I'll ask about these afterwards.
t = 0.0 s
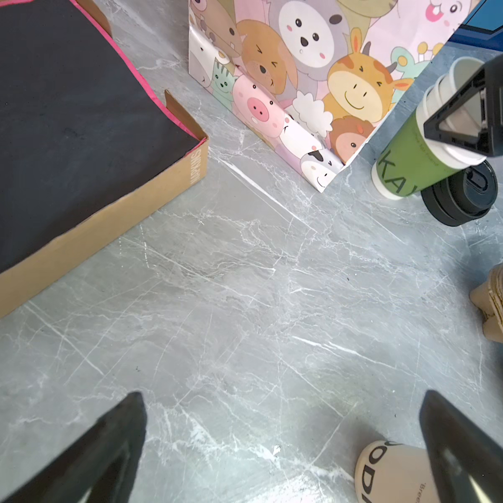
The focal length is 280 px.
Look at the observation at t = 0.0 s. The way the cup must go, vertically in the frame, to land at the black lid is up.
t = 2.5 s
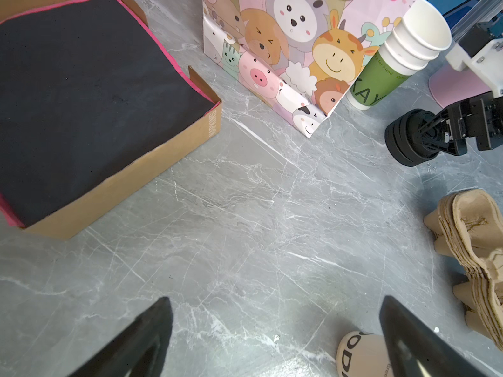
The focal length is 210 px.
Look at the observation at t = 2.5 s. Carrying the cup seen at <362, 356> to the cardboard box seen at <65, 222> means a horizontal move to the left in the frame.
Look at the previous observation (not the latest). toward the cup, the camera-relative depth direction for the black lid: closer
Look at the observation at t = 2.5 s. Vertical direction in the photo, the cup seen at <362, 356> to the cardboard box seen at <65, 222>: up.
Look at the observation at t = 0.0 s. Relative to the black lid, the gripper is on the left.
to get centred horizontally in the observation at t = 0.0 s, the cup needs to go left.
